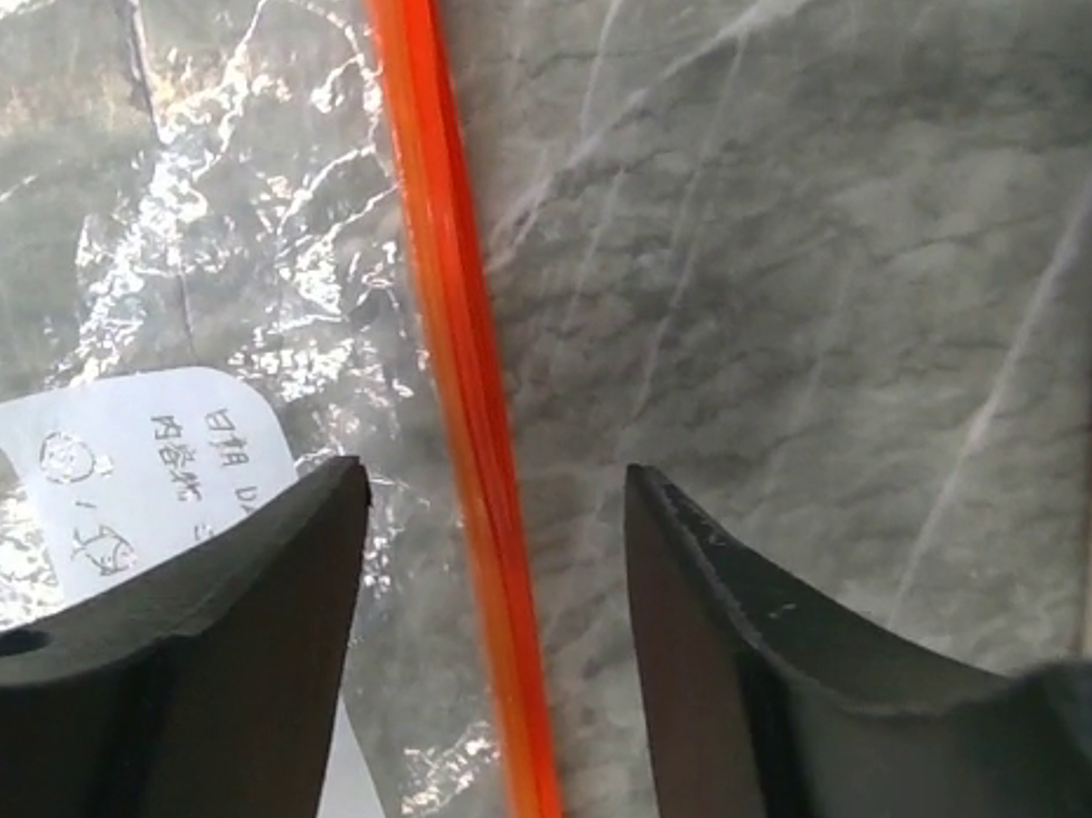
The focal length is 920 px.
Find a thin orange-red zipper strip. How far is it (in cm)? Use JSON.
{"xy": [494, 532], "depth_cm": 18.8}
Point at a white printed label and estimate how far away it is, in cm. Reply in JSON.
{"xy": [139, 466], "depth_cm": 18.0}
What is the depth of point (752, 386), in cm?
18.9
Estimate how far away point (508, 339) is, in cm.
18.1
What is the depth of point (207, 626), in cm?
8.0
